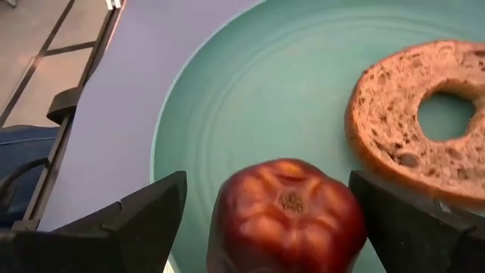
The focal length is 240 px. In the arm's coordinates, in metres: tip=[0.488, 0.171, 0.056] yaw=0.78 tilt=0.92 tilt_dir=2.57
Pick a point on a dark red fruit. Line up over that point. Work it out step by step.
Dark red fruit: pixel (284, 216)
Spot straight below the gripper: (281, 203)
Gap right in the image: about 0.010 m
Gap up in the image: about -0.023 m
Image right, in the arm's axes = (cos(yaw), sin(yaw)) = (cos(0.78), sin(0.78)) = (0.711, 0.703)
Image up, in the arm's axes = (-sin(yaw), cos(yaw)) = (-0.703, 0.711)
Move = gap right * image right + gap up * image up = 0.010 * (0.711, 0.703) + (-0.023) * (-0.703, 0.711) = (0.023, -0.009) m
Goal = tip + move = (0.488, 0.171) + (0.023, -0.009) = (0.511, 0.162) m
Distance to move = sqrt(0.023^2 + (-0.009)^2) = 0.025 m
Lined up already (within 0.02 m)? 0.025 >= 0.02, so no
